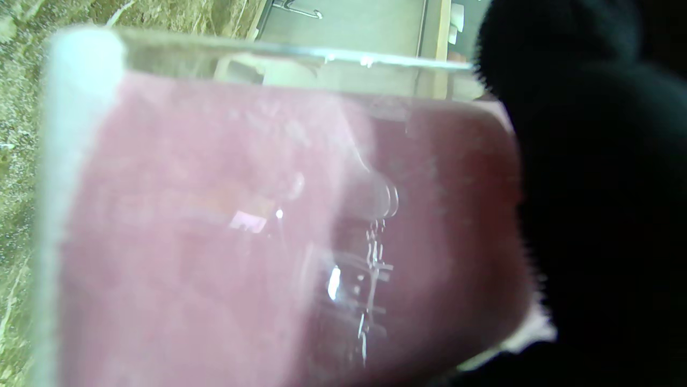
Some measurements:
the spot at x=209, y=24 distance to camera ... 0.396 metres
which nearer the spot at x=428, y=21 vs the spot at x=247, y=235 ... the spot at x=247, y=235
distance camera to the spot at x=142, y=26 ... 0.266 metres
